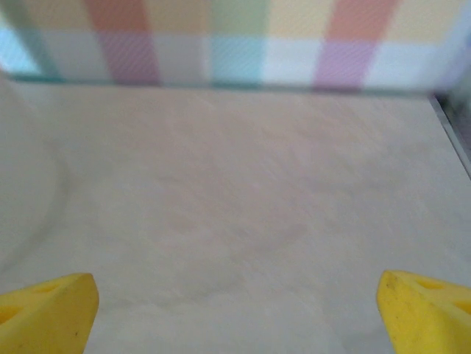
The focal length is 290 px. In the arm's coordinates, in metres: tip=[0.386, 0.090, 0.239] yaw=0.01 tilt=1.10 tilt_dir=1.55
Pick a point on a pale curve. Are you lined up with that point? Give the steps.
Pale curve: pixel (22, 169)
Where the gripper would land, going straight down: below the picture
Gap right in the picture ≈ -0.226 m
Gap up in the picture ≈ 0.170 m
Picture right, in the arm's axes = (cos(yaw), sin(yaw)) = (cos(0.01), sin(0.01)) = (1.000, 0.010)
Picture up, in the arm's axes = (-sin(yaw), cos(yaw)) = (-0.010, 1.000)
Move = gap right × picture right + gap up × picture up = -0.226 × (1.000, 0.010) + 0.170 × (-0.010, 1.000) = (-0.228, 0.168) m
Target = tip + move = (0.386, 0.090) + (-0.228, 0.168) = (0.158, 0.258) m
Length of the move = √((-0.228)² + 0.168²) = 0.283 m
Lined up (within 0.02 m)? 0.283 ≥ 0.02, so no
